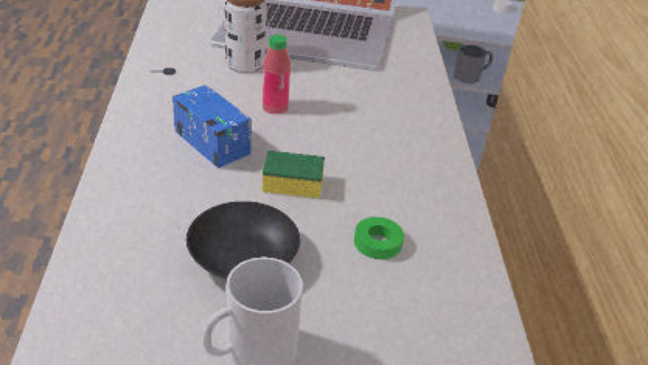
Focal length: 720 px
<question>Measure the mug at column 260, row 331 to the box at column 212, row 125, straight line. (Unit: centimeters)</question>
<answer>42.3 cm</answer>
<question>How do the bottle at column 275, row 76 and the mug at column 260, row 331 compare, which is closer to the camera?</question>
<answer>the mug</answer>
<question>Answer this for the image: the box at column 212, row 125 closer to the camera than point column 219, row 11? Write 1 for yes and 0 for no.</question>
<answer>1</answer>
